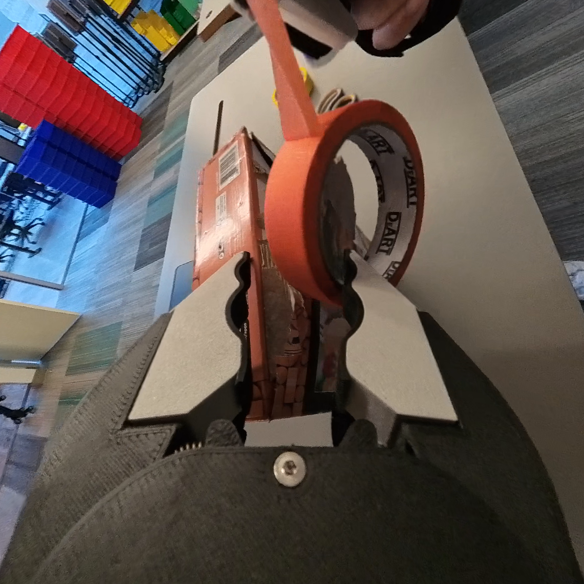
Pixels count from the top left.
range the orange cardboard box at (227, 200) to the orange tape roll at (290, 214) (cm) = 10.5
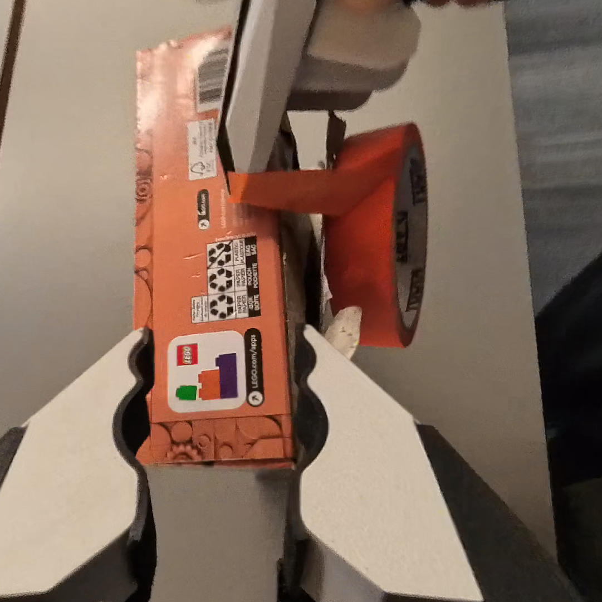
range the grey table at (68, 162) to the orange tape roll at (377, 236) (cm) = 48.5
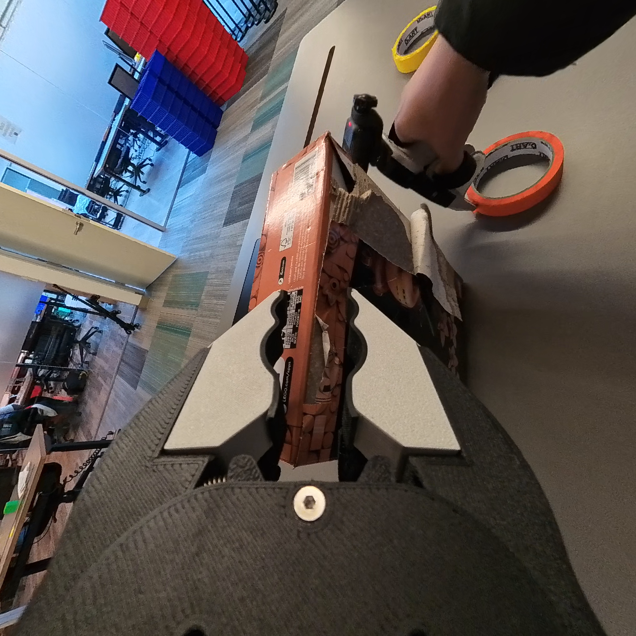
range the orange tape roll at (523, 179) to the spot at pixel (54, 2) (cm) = 516.1
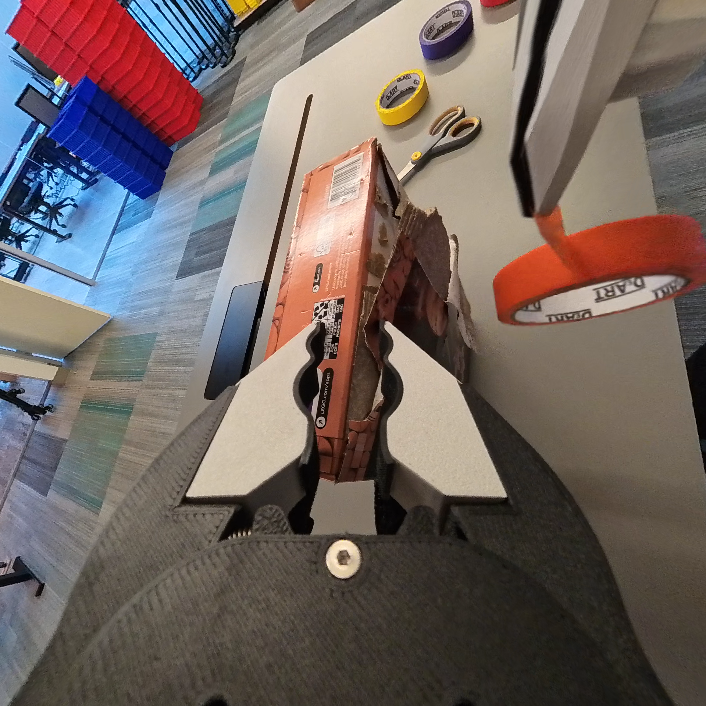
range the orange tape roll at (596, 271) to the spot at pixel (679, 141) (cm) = 147.4
